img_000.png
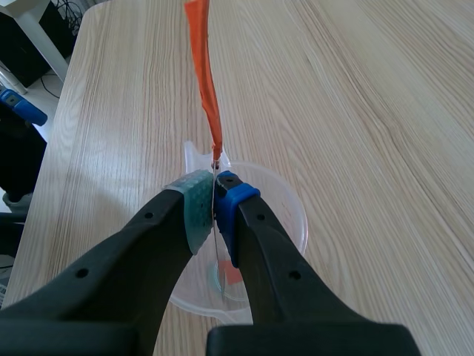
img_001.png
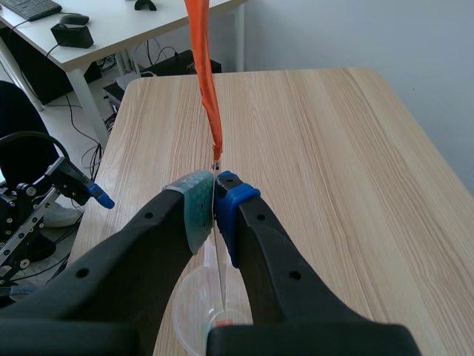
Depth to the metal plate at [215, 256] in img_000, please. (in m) 0.250m
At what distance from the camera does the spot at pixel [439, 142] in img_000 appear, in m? 0.284m
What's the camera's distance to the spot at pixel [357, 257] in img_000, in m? 0.233m
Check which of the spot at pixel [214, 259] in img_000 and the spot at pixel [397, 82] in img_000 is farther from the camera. The spot at pixel [397, 82] in img_000
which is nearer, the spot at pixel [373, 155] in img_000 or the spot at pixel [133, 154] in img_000 The spot at pixel [373, 155] in img_000
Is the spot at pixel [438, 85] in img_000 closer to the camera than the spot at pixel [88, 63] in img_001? Yes
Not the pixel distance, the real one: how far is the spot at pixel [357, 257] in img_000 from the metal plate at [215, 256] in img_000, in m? 0.118m
